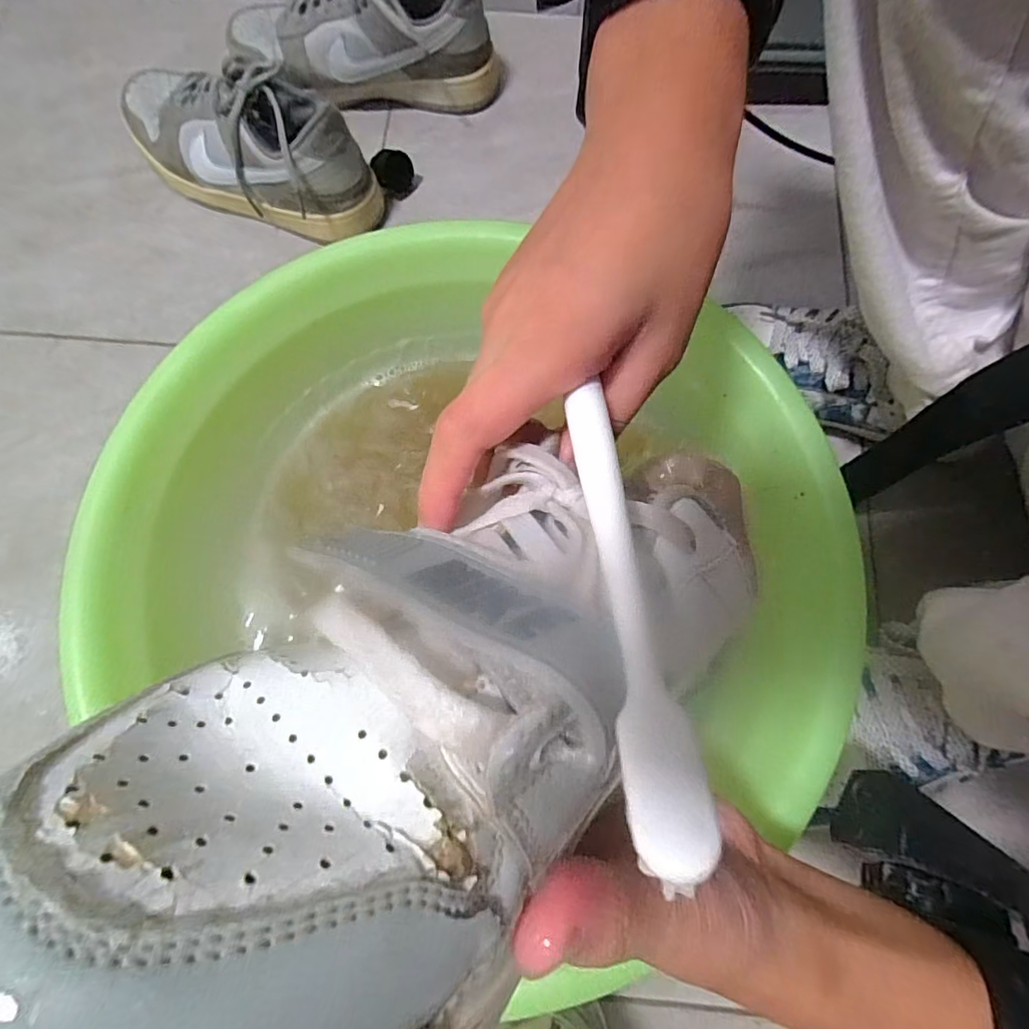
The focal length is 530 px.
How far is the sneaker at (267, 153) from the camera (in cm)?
42.6
